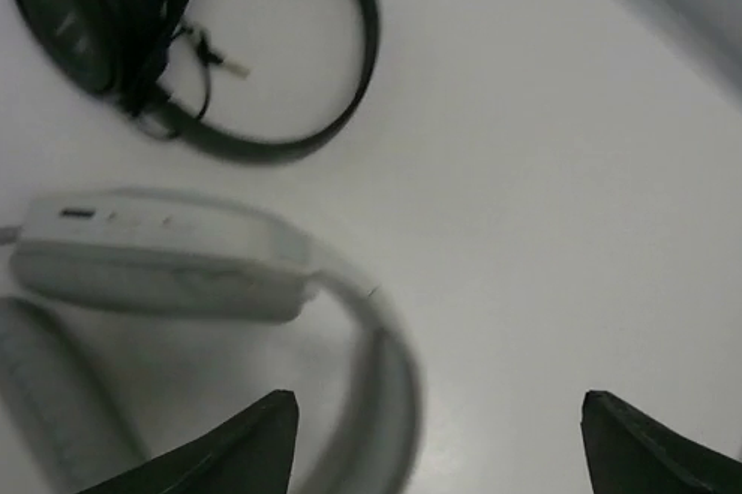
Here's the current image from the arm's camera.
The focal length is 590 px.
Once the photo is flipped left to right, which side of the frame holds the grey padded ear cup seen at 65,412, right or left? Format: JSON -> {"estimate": "right"}
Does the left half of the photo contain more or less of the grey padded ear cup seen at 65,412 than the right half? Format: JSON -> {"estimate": "more"}
